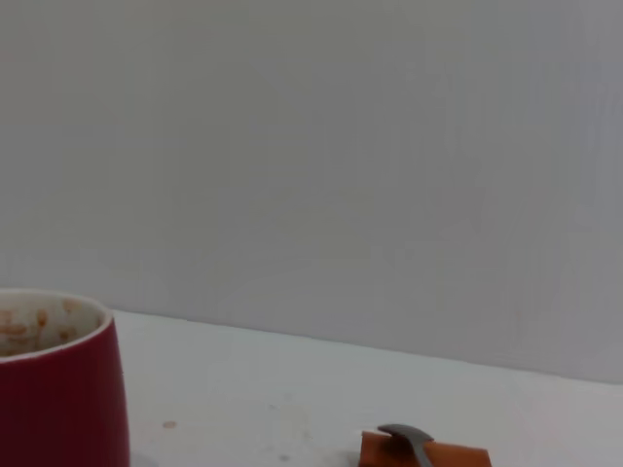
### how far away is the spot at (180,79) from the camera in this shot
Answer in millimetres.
It's roughly 434 mm from the lens.

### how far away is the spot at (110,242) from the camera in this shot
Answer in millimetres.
It's roughly 474 mm from the lens.

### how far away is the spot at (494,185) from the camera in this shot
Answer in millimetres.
It's roughly 414 mm from the lens.

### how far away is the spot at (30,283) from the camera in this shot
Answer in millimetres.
It's roughly 497 mm from the lens.

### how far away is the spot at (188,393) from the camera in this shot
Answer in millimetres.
It's roughly 358 mm from the lens.

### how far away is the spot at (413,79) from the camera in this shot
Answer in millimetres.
It's roughly 407 mm from the lens.

